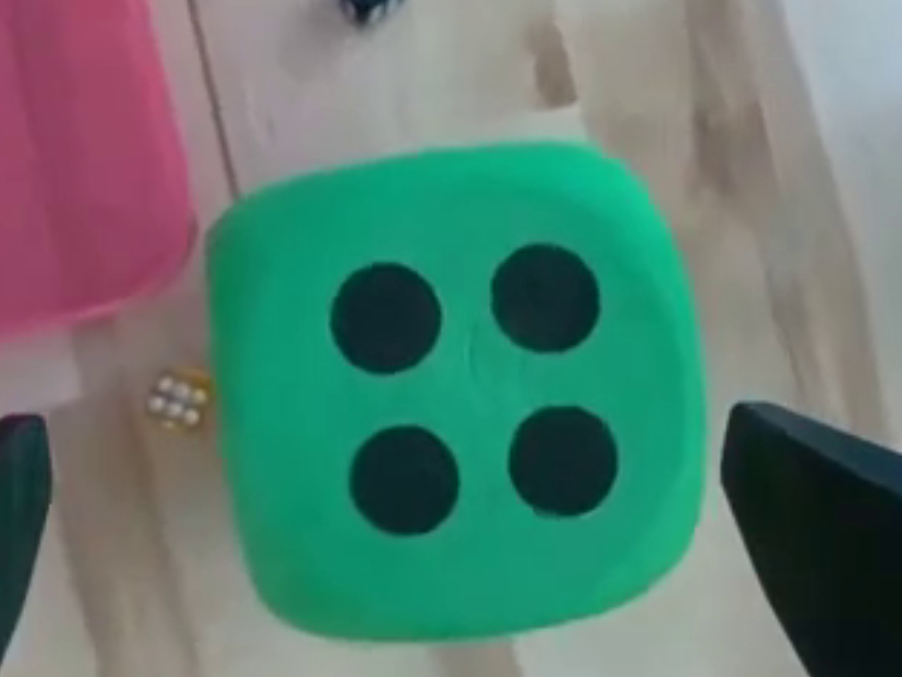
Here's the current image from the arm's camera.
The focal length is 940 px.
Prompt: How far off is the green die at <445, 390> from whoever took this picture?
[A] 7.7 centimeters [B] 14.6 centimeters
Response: B

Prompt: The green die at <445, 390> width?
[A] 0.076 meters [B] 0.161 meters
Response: A

